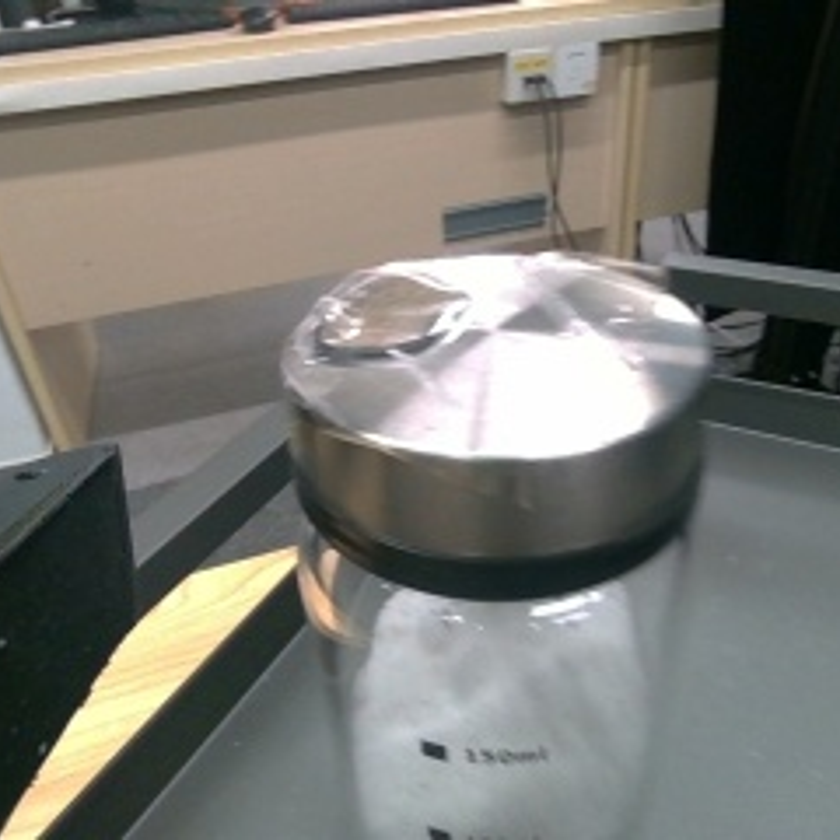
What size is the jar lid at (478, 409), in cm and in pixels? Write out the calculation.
Real size ≈ 4.8 cm
Endpoints: (292, 409), (694, 409)
Size in the image = 694 - 292 = 402 px
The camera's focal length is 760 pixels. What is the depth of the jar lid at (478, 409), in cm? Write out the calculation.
Distance = focal length * real size / size in the image = 760 * 4.8 / 402 = 9.1 cm
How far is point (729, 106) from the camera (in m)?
1.218
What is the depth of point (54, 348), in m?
1.573
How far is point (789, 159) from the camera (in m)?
1.258
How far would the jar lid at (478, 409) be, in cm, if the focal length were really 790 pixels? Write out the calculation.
Distance = focal length * real size / size in the image = 790 * 4.8 / 402 = 9.4 cm
